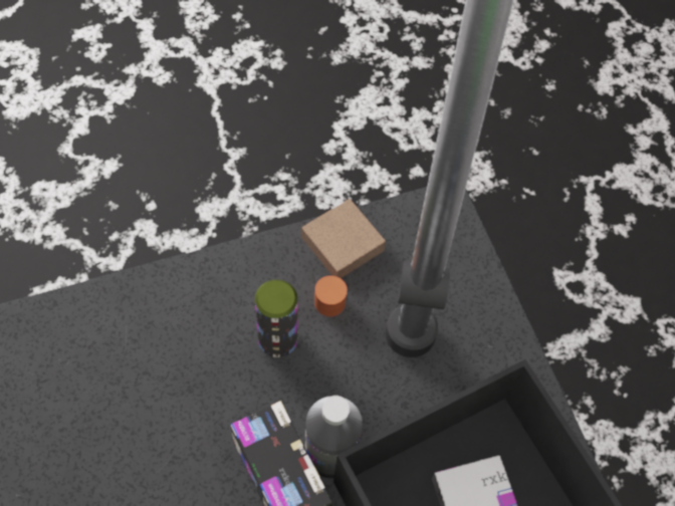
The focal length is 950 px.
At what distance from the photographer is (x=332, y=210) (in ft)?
4.422

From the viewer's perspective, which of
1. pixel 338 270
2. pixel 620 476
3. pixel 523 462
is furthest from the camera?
pixel 620 476

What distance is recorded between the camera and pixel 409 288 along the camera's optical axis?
44.61 inches

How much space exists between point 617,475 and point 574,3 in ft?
3.986

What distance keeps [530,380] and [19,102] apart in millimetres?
1506

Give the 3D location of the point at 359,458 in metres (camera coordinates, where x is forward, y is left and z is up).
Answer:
(1.124, -0.026, -0.244)

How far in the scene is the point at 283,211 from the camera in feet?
6.819

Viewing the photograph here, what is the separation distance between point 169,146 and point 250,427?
113.7 centimetres

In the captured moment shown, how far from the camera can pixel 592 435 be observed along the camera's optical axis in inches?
73.37

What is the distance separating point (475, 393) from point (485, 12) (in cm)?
50.3

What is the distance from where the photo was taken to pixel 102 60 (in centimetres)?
225.6

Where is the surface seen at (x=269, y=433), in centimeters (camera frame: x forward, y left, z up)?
(114.0, 8.2, -21.7)

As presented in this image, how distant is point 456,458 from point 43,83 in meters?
1.465

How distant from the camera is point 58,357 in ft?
4.122

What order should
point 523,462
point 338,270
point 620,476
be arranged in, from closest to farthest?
point 523,462 < point 338,270 < point 620,476

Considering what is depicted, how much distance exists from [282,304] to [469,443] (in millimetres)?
306

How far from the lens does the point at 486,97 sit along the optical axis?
893 mm

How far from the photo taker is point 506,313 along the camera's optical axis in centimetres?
131.4

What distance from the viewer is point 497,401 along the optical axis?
4.070 ft

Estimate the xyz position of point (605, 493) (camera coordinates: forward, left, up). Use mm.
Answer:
(1083, -307, -276)

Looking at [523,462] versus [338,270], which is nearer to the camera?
[523,462]

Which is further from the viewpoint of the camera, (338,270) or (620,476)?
(620,476)
